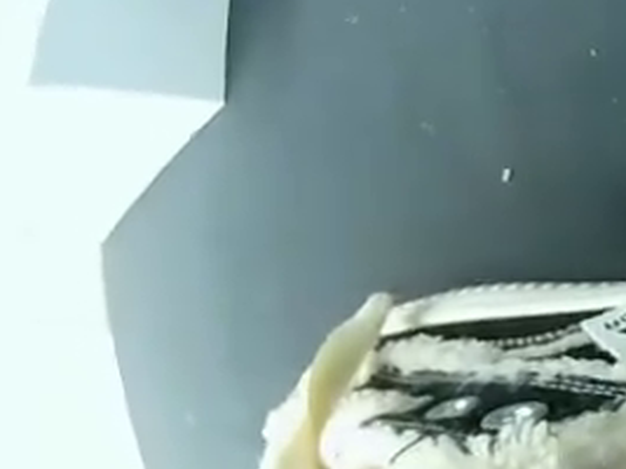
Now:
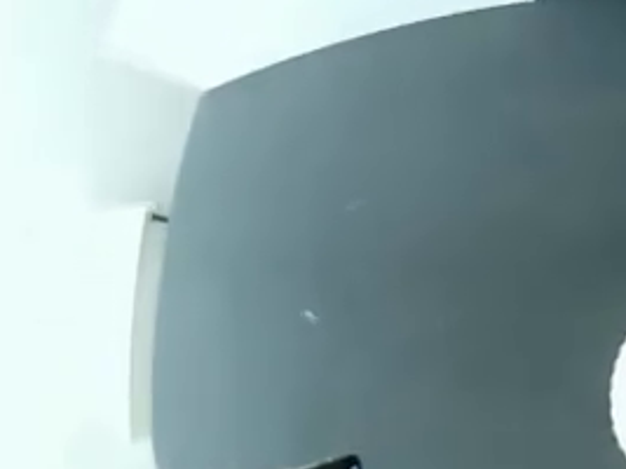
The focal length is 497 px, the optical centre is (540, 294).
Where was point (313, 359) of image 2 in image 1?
[200, 440]
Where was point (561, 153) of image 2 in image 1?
[258, 237]
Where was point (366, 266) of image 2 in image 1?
[199, 362]
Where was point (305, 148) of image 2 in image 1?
[151, 273]
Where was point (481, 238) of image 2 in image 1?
[239, 325]
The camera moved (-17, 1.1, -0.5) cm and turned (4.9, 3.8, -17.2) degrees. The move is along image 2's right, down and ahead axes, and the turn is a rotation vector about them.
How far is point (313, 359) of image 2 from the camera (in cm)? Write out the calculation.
In image 1: (200, 440)
Lens distortion: too large to triangulate
Depth ≈ 29.1 cm
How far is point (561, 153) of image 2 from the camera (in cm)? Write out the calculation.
In image 1: (258, 237)
Lens distortion: too large to triangulate
Depth ≈ 24.1 cm
